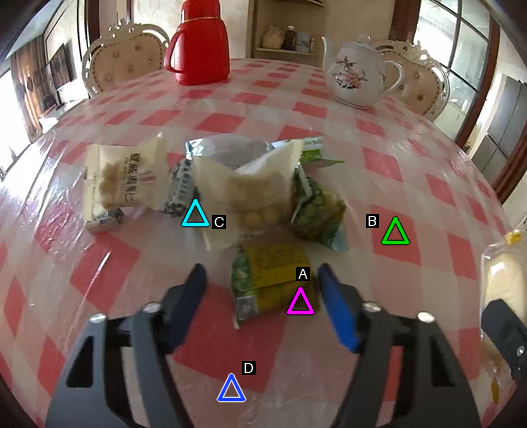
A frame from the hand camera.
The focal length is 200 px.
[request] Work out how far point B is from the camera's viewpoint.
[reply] 15.8 centimeters.
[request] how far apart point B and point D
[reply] 17.9 centimeters.
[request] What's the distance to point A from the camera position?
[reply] 10.9 centimeters.
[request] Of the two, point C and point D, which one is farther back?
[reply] Point C.
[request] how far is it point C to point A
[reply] 10.2 centimeters.
